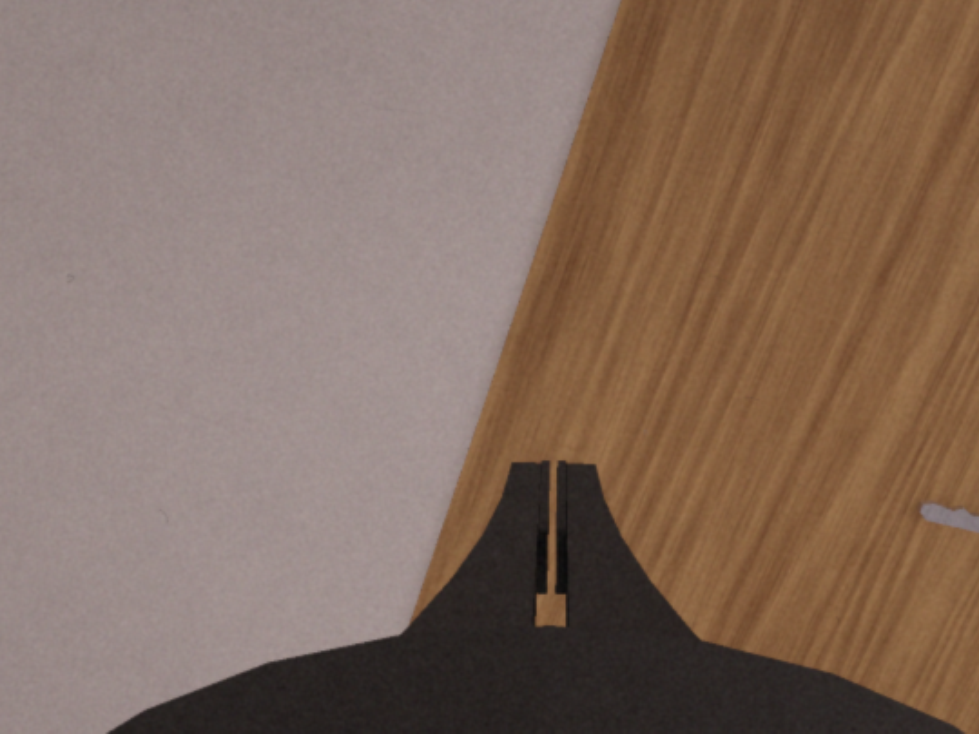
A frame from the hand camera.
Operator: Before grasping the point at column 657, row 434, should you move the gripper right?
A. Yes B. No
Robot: A
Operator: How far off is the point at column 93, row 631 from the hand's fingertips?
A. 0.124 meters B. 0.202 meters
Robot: B
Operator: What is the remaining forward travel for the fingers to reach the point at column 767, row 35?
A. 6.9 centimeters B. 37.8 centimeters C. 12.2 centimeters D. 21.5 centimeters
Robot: C
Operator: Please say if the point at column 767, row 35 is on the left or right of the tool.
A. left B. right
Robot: B
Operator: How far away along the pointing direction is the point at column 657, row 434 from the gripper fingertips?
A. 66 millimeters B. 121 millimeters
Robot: B
